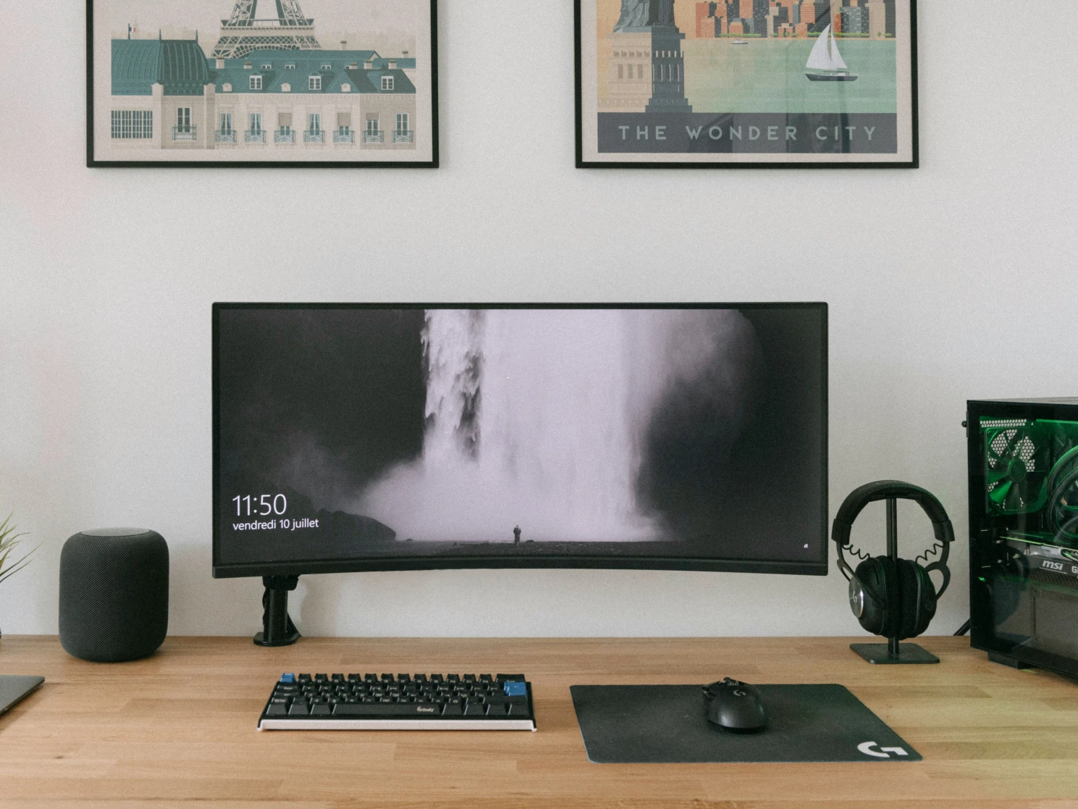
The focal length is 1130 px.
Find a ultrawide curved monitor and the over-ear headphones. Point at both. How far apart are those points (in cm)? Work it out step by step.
Ultrawide curved monitor: at (519, 437), depth ≈ 146.0 cm
Over-ear headphones: at (893, 576), depth ≈ 146.7 cm
Gap across the image ≈ 51.9 cm
Depth gap = 146.7 − 146.0 = 0.7 cm
Straight-line distance = √(gap across the image² + depth gap²) = √(51.9² + 0.7²) = 51.9 cm
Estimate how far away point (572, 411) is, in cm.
145.6
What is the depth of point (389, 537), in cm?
145.9
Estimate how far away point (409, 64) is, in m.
1.595
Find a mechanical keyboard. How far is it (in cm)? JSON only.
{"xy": [400, 704], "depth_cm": 122.8}
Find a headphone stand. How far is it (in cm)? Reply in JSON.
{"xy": [892, 644], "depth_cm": 147.6}
